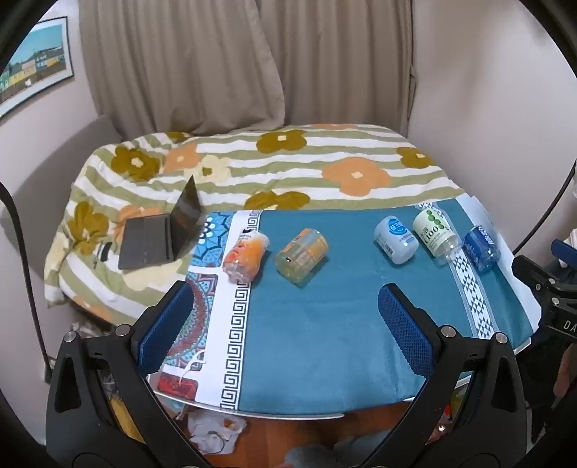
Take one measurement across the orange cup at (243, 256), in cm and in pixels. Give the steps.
Real span ≈ 5.6 cm
Edge pixels: (229, 249), (260, 264)
Span in pixels = √((260 - 229)² + (264 - 249)²) = 34 px
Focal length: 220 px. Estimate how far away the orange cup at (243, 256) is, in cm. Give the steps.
Distance from the camera = focal length · real span / span in pixels = 220 · 5.6 / 34 = 36.2 cm
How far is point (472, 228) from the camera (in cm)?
34.0
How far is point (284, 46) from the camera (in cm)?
102.3
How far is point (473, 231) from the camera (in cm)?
33.7
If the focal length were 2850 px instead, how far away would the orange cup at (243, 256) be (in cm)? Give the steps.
Distance from the camera = focal length · real span / span in pixels = 2850 · 5.6 / 34 = 469.4 cm
